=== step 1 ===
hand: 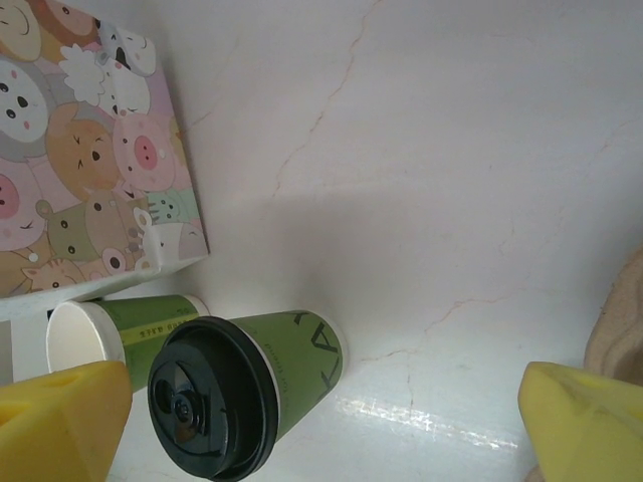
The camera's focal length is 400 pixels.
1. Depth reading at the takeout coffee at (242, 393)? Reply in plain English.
Around 19.2 centimeters.
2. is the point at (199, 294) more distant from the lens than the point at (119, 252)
Yes
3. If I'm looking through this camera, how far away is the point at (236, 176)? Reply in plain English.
It's roughly 34.6 centimeters from the lens.
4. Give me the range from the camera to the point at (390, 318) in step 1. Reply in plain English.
Looks like 27.3 centimeters.
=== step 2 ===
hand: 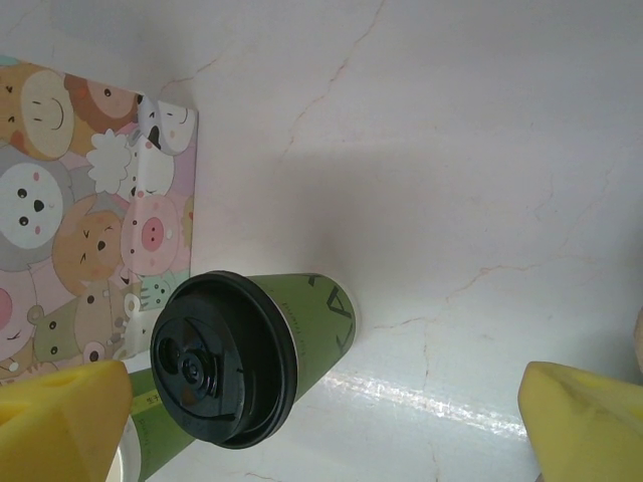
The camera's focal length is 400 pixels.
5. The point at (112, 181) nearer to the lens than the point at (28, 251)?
No
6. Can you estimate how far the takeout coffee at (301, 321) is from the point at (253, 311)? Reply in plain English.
approx 3.1 centimeters
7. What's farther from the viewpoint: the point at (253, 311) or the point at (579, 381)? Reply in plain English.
That's the point at (253, 311).
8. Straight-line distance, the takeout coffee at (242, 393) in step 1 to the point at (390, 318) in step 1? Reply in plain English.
Roughly 12.0 centimeters in a straight line.
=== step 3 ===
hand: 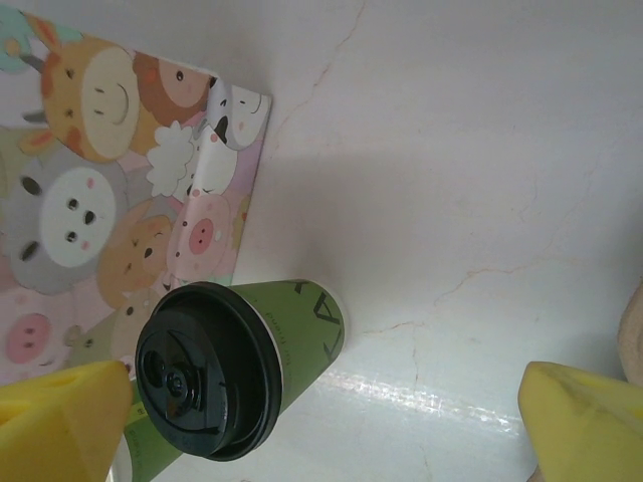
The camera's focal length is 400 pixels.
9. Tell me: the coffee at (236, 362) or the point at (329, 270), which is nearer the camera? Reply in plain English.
The coffee at (236, 362), it seems.
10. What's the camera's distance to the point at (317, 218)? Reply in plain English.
Estimated at 28.3 centimeters.
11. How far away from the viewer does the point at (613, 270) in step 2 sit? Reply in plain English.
The camera is 20.2 centimeters from the point at (613, 270) in step 2.
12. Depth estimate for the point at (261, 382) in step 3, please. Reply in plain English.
Looks like 17.7 centimeters.
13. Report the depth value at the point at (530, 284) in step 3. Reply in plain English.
That's 21.7 centimeters.
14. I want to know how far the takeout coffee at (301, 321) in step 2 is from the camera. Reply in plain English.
It's 20.4 centimeters away.
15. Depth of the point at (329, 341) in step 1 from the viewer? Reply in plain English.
That's 27.1 centimeters.
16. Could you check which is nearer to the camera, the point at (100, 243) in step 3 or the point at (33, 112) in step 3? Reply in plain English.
The point at (33, 112) in step 3.
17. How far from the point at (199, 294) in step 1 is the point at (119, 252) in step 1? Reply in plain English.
Just about 10.2 centimeters.
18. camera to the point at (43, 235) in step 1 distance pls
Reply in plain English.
24.4 centimeters.
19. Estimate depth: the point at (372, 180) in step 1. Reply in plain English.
Close to 27.7 centimeters.
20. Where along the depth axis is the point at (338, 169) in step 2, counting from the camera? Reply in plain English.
Approximately 28.0 centimeters.
